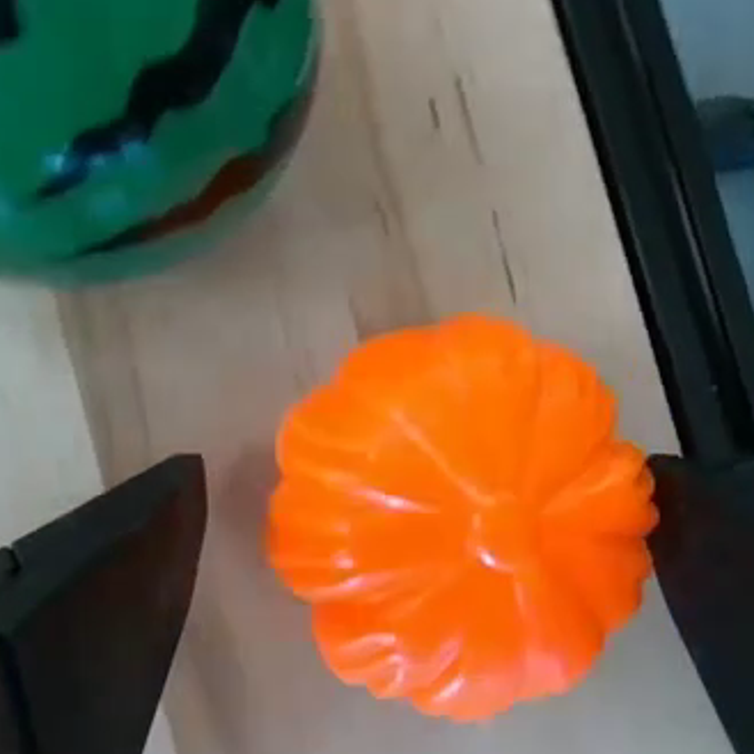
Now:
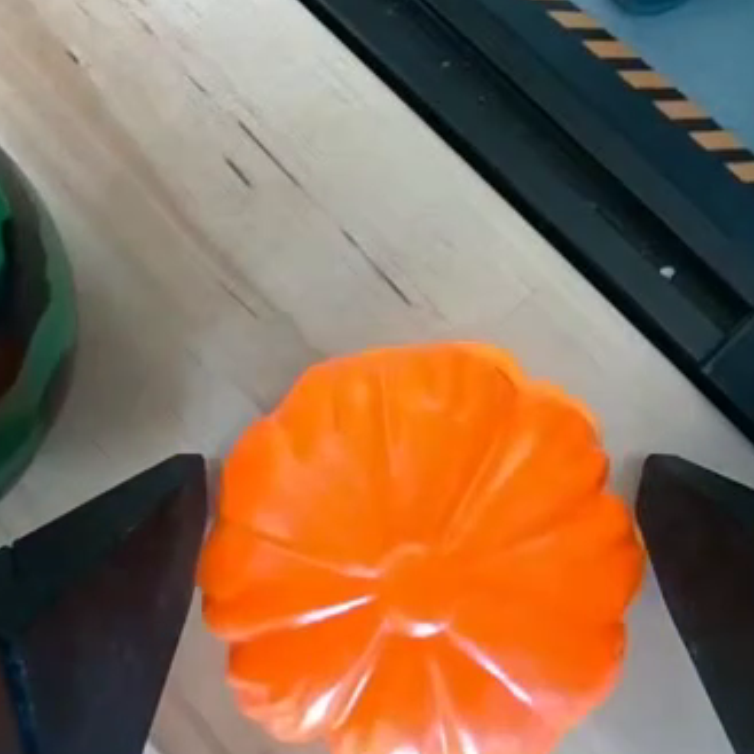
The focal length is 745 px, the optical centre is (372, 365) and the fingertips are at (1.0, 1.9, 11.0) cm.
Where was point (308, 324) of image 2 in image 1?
[428, 270]
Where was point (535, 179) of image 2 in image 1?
[655, 256]
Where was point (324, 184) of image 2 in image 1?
[497, 161]
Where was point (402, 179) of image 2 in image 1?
[557, 195]
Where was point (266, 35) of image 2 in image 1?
[515, 25]
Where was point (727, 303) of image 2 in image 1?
[739, 440]
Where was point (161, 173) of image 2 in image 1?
[372, 67]
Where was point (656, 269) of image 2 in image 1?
[709, 381]
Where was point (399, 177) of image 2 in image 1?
[557, 192]
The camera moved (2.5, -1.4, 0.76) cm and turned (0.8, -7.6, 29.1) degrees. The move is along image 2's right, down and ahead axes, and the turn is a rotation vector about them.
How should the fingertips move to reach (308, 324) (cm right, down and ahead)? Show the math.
Same point in image 1: (428, 270)
Lens distortion: small
Corrected for the turn = (428, 270) rotated by (-0.8, 7.6, -29.1) degrees = (473, 239)
Parallax in x = 473 - 308 = 165 px
Pixels from centre = 473 - 372 = 101 px
Depth = (focal length * move right - pixels from centre * move ahead) / parallax = (745 * 2.5 - 101 * 0.76) / 165 = (1862.5 - 76.76) / 165 = 1785.74 / 165 = 10.8 cm
Right of the camera = (x - centre x) * depth / focal length = (308 - 372) * 10.8 / 745 = -0.9 cm
Down from the camera = (y - centre y) * depth / focal length = (324 - 365) * 10.8 / 745 = -0.6 cm
From the fingertips = (right, down, depth) - fingertips = (-0.9, -0.6, 10.8) - (1.0, 1.9, 11.0) = (-1.9, -2.5, -0.2) cm
Is that point where the fingertips would close? no
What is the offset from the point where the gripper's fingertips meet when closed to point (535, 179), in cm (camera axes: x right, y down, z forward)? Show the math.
Same point in image 1: (655, 256)
Lens distortion: small
Corrected for the turn = (655, 256) rotated by (-0.8, 7.6, -29.1) degrees = (676, 105)
Parallax in x = 676 - 535 = 141 px
Pixels from centre = 676 - 372 = 304 px
Depth = (focal length * move right - pixels from centre * move ahead) / parallax = (745 * 2.5 - 304 * 0.76) / 141 = (1862.5 - 231.04) / 141 = 1631.46 / 141 = 11.6 cm
Right of the camera = (x - centre x) * depth / focal length = (535 - 372) * 11.6 / 745 = 2.5 cm
Down from the camera = (y - centre y) * depth / focal length = (179 - 365) * 11.6 / 745 = -2.9 cm
From the fingertips = (right, down, depth) - fingertips = (2.5, -2.9, 11.6) - (1.0, 1.9, 11.0) = (1.5, -4.8, 0.6) cm
Is that point where the fingertips would close? no
